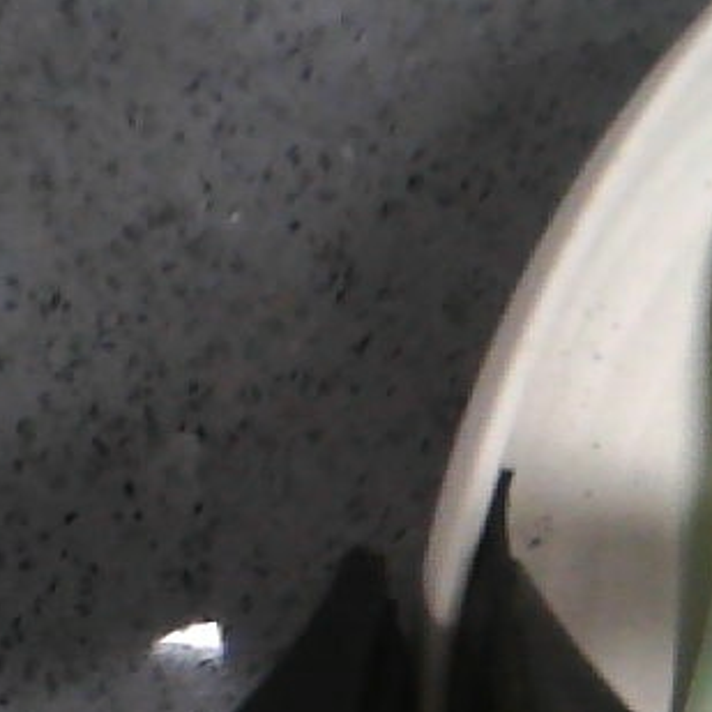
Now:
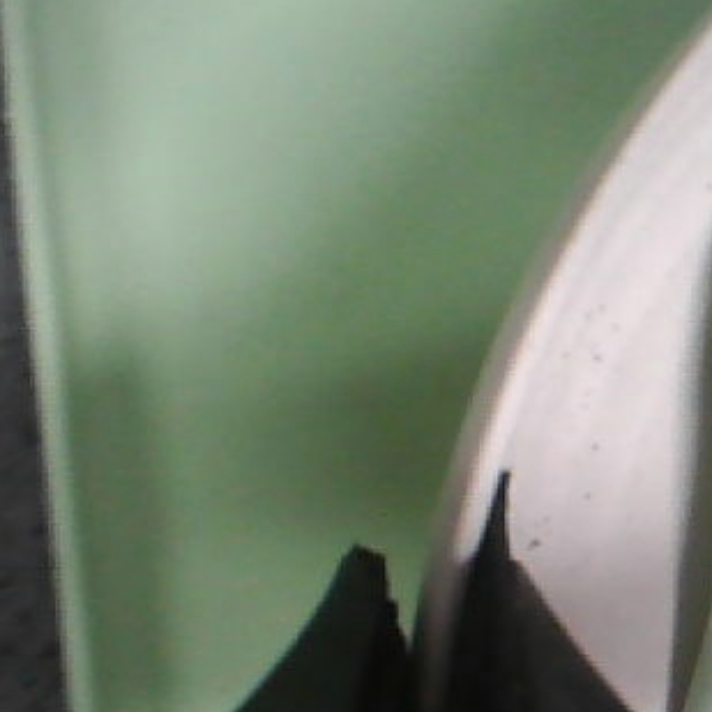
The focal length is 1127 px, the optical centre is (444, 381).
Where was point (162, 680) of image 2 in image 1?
out of view
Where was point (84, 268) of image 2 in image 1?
out of view
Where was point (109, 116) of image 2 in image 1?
out of view
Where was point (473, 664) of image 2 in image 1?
on the gripper
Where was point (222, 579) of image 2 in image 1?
out of view
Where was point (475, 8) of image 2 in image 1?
out of view
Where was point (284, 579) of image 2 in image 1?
out of view
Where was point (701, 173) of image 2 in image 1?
moved
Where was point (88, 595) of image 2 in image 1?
out of view
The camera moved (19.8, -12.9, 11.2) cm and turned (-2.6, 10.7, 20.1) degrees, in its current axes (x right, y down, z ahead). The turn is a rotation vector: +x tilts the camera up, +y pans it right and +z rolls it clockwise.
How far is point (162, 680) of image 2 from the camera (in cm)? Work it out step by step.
In image 1: out of view, so can't triangulate
Depth by eye ≈ 17.4 cm
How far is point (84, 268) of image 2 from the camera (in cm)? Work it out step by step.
In image 1: out of view, so can't triangulate
Depth by eye ≈ 17.1 cm
